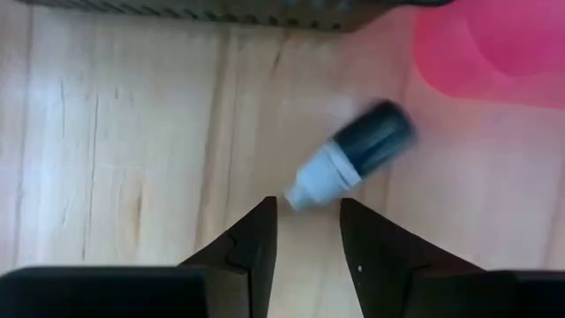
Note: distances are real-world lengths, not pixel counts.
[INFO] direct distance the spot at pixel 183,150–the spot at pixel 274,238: 5.4 cm
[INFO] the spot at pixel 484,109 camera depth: 11.1 cm
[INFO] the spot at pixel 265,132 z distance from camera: 11.5 cm
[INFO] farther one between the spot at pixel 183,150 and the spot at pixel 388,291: the spot at pixel 183,150
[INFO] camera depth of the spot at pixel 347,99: 11.3 cm
